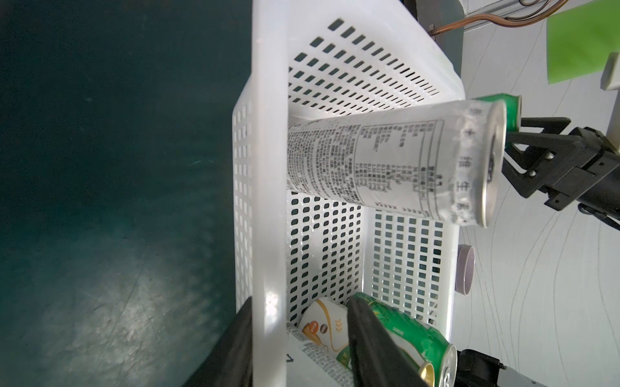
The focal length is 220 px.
Where's the green can at (408, 329) relative to you, gripper frame, all three ways? A rough figure will do. Don't use digits. Ten centimetres right, twelve centimetres down and seven centimetres forward
